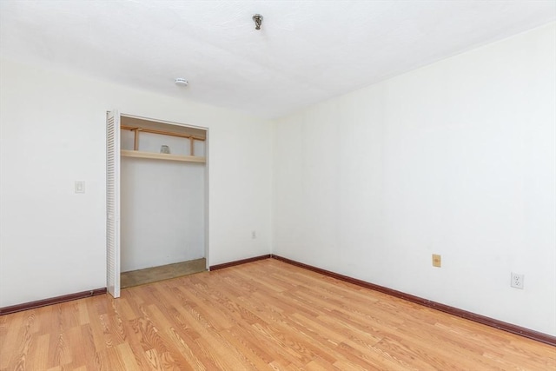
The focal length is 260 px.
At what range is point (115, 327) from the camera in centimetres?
209

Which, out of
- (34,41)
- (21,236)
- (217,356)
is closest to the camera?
(217,356)

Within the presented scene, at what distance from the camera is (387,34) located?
194cm

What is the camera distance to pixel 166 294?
2760mm

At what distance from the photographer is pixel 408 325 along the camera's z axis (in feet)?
6.88

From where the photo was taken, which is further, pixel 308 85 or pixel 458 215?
pixel 308 85

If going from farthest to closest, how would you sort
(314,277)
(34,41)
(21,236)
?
1. (314,277)
2. (21,236)
3. (34,41)

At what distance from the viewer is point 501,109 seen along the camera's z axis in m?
2.06

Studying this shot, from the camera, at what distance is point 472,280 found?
2189mm

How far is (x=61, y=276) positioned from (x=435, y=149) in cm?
386

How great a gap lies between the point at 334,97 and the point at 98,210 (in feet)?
10.0

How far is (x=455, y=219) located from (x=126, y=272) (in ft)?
12.8

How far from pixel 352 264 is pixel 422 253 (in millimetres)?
839

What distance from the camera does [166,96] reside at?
10.6 feet

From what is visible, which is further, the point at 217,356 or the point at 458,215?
the point at 458,215

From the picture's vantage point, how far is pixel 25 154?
2.44 m

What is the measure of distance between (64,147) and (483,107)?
391cm

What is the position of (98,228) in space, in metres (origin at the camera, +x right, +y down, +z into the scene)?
(-1.94, 0.47, 2.80)

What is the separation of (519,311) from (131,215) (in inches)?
165

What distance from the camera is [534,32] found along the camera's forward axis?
191 cm

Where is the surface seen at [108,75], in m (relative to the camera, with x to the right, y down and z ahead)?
(-1.74, -1.13, 2.64)

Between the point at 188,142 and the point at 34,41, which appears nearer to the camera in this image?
the point at 34,41

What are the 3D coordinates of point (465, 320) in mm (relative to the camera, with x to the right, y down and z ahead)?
(1573, 1131, 2170)
